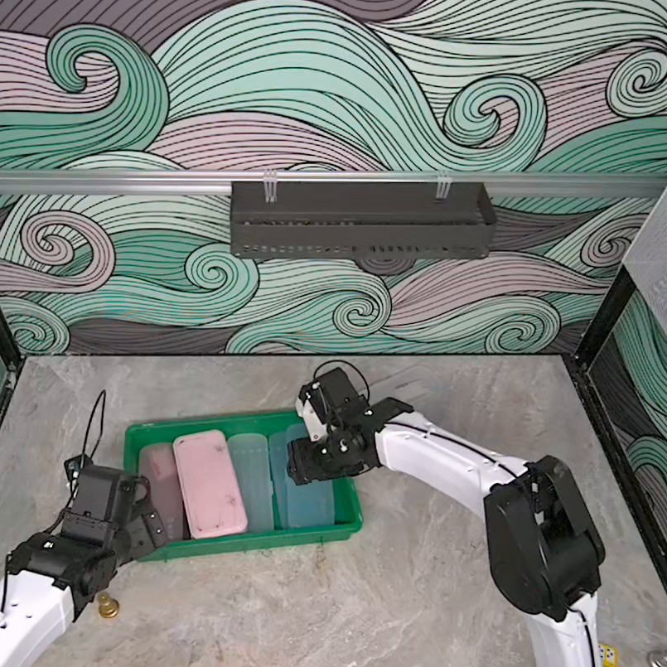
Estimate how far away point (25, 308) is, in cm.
118.7
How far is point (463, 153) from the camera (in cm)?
94.4
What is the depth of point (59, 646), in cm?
86.5
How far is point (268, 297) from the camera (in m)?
1.175
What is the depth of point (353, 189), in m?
0.964
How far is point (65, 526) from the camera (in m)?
0.634
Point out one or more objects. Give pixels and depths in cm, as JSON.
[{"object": "small silver weight", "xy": [659, 660], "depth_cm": 83.1}]
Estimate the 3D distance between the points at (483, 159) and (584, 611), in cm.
70.7
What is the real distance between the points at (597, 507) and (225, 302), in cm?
75.8
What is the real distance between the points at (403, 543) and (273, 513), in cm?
21.4
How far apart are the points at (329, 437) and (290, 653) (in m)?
0.313
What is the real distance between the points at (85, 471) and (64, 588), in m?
0.136
